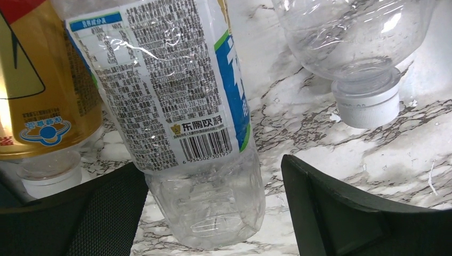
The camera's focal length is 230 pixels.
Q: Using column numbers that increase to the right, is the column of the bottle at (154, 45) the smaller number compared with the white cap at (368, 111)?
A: yes
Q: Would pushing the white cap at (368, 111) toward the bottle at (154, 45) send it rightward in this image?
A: no
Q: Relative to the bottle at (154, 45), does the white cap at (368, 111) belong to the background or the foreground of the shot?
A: the background
